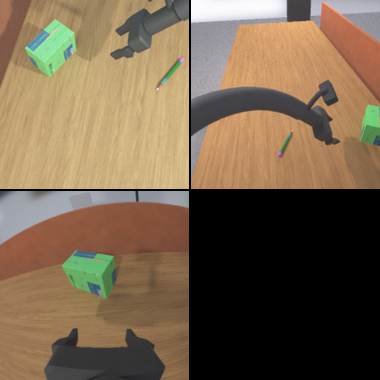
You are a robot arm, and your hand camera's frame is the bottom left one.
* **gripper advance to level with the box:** 7 cm
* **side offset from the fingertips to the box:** 2 cm left
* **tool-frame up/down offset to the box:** 10 cm up
